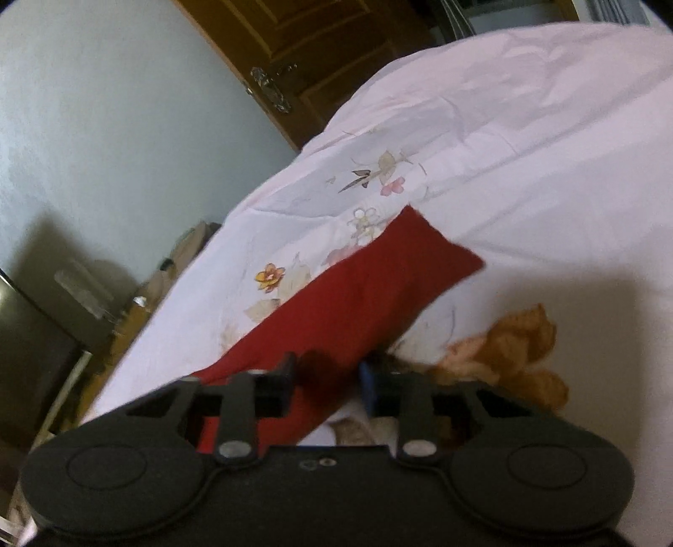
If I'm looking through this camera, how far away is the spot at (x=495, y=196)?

~14.9 centimeters.

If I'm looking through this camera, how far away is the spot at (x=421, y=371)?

~11.9 centimeters.

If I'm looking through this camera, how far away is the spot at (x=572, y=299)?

~9.5 centimeters.

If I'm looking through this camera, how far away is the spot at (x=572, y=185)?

~12.0 centimeters.

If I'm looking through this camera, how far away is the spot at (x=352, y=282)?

~16.6 centimeters.

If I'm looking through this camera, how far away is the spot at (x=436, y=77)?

~30.6 centimeters.

